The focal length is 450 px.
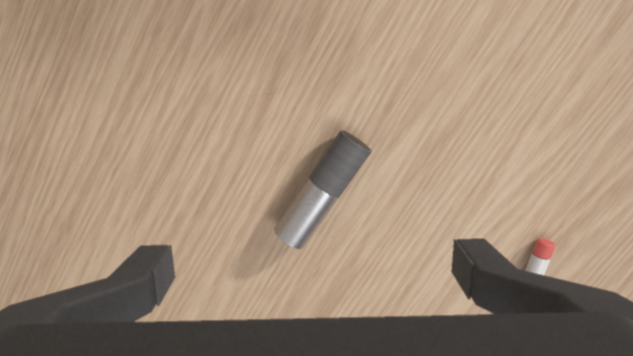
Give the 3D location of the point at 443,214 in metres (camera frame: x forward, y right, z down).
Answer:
(0.277, 0.077, 0.023)

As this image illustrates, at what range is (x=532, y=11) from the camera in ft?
0.791

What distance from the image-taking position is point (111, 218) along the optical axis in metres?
0.270

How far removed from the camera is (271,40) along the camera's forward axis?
0.791 ft

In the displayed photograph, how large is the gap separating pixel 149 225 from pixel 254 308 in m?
0.085

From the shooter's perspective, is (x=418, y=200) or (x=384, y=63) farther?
(x=418, y=200)

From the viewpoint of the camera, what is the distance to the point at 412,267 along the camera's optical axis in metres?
0.288

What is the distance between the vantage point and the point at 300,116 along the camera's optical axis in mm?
254

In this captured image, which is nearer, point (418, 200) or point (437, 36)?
point (437, 36)

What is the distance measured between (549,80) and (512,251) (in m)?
0.107

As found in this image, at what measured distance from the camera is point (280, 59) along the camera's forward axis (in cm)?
24.4

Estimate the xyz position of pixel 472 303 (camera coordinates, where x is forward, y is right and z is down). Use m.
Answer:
(0.298, 0.102, 0.083)

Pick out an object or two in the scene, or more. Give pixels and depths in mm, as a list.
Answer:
- battery (322, 189): 247 mm

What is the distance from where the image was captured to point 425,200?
274 mm

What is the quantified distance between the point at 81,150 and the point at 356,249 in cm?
17.1

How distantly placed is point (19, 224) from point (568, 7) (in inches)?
13.15

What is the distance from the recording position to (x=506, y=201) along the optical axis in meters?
0.276
